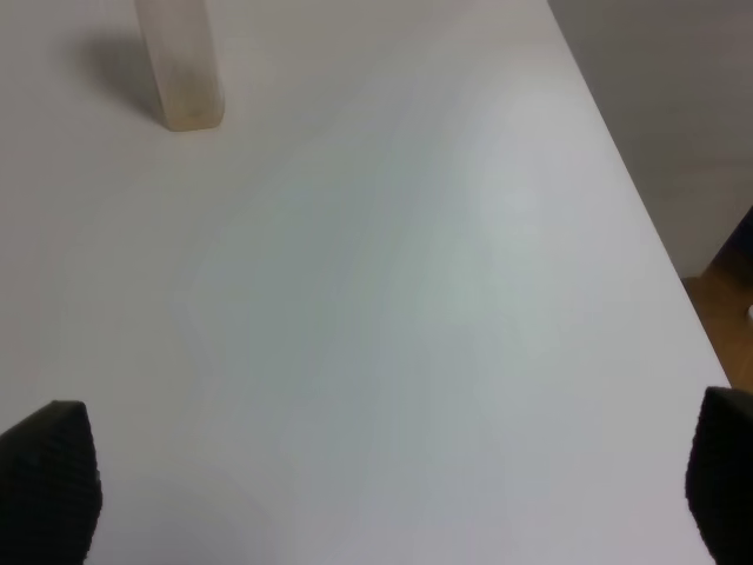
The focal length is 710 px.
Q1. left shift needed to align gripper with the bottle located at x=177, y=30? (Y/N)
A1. Y

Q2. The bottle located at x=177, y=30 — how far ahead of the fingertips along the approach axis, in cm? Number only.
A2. 37.4

